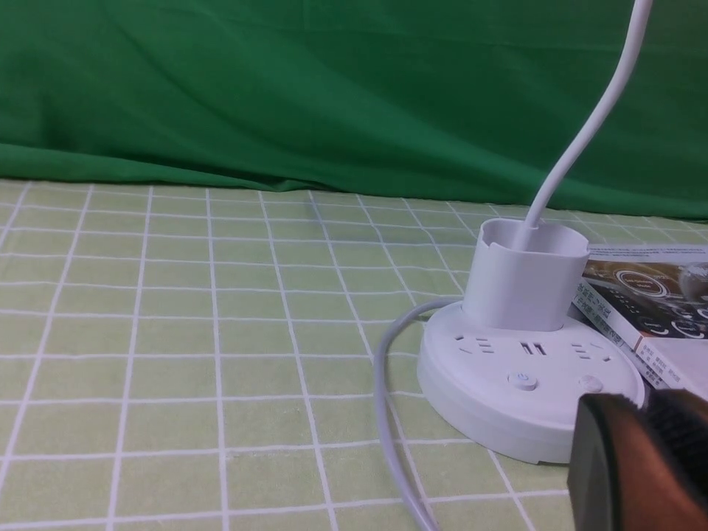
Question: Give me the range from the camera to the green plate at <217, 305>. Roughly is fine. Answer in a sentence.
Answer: I don't see a green plate.

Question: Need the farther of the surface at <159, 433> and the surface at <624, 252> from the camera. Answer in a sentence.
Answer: That's the surface at <624, 252>.

